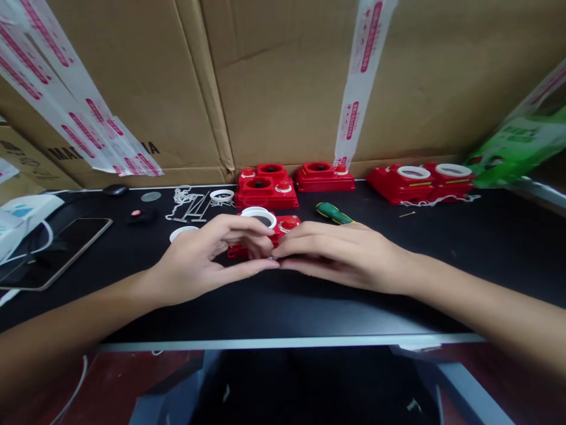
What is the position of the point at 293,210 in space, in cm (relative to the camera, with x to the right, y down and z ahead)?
(2.0, -0.5, 39.0)

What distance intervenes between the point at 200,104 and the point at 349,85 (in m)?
0.26

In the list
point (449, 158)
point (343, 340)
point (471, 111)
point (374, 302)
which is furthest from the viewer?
point (449, 158)

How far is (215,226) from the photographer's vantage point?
145 millimetres

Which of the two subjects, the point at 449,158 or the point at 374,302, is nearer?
the point at 374,302

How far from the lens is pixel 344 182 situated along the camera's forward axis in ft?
1.40

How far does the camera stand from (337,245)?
0.485ft

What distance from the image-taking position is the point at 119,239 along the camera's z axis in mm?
302

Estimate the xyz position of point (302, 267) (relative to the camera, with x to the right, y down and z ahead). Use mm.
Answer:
(18, 71, 186)

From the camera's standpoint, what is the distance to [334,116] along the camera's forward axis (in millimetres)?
360

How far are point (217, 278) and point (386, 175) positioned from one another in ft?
1.40

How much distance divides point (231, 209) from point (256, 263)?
0.761ft

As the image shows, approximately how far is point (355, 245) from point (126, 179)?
521mm

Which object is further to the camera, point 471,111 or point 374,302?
point 471,111

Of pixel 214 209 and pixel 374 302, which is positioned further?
pixel 214 209

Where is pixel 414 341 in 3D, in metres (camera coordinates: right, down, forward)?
(0.147, 0.195, 0.235)

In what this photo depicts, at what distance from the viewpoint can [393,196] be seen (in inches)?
16.09

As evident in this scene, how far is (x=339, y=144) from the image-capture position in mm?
412

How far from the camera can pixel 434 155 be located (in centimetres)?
46.8

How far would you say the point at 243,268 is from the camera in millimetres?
168

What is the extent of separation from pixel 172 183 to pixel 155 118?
184 millimetres

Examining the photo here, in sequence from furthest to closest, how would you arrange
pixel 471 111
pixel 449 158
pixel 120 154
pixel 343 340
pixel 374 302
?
pixel 449 158 > pixel 471 111 > pixel 120 154 > pixel 374 302 > pixel 343 340

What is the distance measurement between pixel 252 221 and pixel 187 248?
0.195 feet
